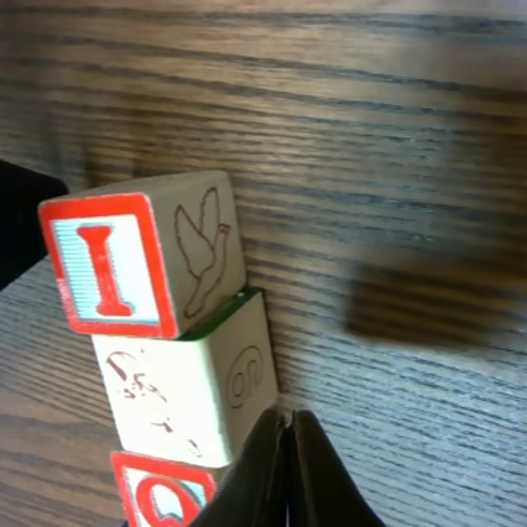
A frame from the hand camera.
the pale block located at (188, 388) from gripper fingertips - 0.9 in.
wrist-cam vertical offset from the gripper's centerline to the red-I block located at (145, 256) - 1.3 in up.
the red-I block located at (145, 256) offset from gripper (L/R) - 1.1 in left.
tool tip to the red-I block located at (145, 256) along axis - 0.4 in.
